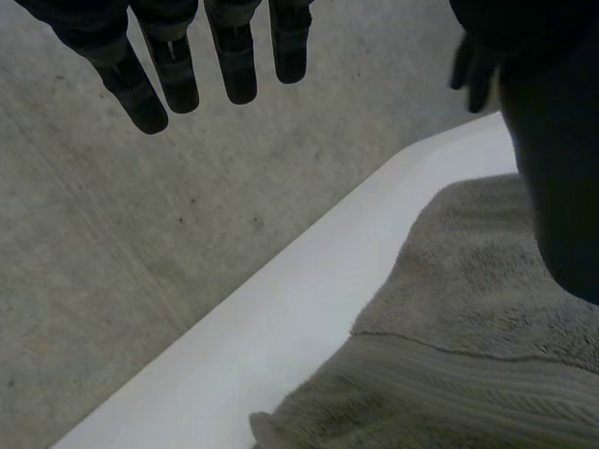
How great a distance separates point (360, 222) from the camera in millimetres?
600

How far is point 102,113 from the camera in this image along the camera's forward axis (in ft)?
1.920

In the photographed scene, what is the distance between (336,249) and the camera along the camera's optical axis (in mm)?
560

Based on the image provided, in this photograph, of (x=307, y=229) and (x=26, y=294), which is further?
(x=307, y=229)

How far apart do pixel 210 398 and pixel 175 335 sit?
251 mm

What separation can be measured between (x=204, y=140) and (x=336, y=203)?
0.300 m

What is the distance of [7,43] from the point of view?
532 mm

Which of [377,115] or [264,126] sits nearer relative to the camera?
[264,126]

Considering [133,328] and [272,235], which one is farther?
[272,235]

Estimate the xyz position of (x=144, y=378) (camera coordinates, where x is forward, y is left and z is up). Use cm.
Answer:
(53.0, 21.9, -21.8)

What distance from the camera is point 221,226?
666mm

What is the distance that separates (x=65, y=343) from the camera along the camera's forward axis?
0.525 metres

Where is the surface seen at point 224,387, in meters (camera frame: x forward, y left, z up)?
(0.380, 0.076, -0.166)

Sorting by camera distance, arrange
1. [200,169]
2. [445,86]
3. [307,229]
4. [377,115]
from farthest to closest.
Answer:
1. [445,86]
2. [377,115]
3. [307,229]
4. [200,169]

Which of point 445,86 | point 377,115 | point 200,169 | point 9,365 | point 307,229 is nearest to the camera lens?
point 9,365

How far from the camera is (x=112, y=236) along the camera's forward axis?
1.881 feet

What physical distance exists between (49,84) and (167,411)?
490mm

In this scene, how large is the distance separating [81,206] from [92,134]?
0.113 metres

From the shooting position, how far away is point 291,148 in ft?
2.503

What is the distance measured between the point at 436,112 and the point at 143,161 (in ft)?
2.550

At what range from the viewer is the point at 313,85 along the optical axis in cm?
81.2

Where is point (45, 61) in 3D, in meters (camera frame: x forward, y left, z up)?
(0.553, 0.373, 0.241)

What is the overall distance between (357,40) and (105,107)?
0.594 meters
